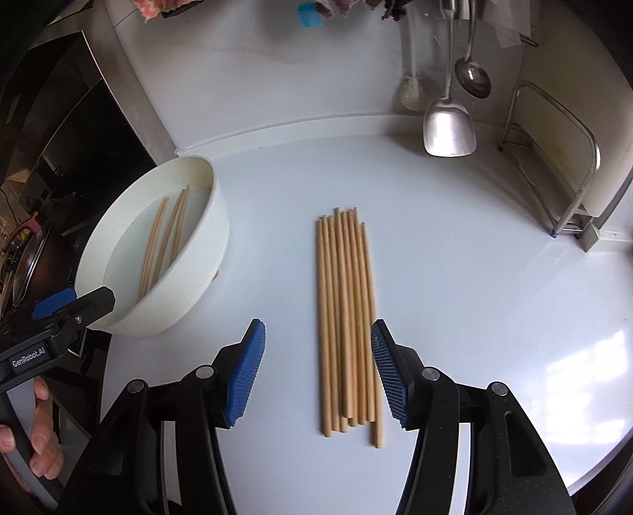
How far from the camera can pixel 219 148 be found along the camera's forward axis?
41.8 centimetres

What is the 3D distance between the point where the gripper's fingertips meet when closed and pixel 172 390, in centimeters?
8.1

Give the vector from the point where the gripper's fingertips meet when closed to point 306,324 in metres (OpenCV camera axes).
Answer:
(-0.012, 0.016, 0.105)

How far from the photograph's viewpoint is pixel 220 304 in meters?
0.26

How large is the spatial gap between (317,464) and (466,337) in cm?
18.2

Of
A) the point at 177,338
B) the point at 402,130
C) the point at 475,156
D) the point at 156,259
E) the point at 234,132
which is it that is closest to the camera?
the point at 177,338

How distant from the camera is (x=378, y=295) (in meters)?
0.24

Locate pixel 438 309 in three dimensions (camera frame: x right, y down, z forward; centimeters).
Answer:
(12.0, 3.8, 21.8)

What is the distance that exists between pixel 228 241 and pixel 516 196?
433 mm

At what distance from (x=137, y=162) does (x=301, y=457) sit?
54.2cm

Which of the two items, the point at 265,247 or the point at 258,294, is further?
the point at 265,247

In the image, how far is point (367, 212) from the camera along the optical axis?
29.2 centimetres

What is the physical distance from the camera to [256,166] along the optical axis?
15.18 inches

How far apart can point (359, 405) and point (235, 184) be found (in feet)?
1.19

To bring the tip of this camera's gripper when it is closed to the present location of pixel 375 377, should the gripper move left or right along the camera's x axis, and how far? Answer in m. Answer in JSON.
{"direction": "right", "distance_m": 0.050}

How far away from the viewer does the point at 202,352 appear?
0.770ft

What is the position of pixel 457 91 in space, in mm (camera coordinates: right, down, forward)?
(238, -304, 279)

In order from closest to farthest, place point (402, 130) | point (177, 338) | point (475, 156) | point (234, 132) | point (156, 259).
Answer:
point (177, 338)
point (156, 259)
point (475, 156)
point (402, 130)
point (234, 132)

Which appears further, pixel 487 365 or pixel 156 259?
pixel 156 259

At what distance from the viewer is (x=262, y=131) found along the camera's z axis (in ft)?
1.28

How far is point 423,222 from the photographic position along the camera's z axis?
0.27 metres

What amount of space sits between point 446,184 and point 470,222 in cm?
7.3

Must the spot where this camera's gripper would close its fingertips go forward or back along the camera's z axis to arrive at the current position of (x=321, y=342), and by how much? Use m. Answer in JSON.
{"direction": "forward", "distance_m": 0.091}

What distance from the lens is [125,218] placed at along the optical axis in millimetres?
335

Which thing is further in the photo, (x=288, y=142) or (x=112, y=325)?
(x=288, y=142)

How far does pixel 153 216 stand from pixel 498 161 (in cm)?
60.8

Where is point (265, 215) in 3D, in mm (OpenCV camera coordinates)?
(-71, -74, 318)
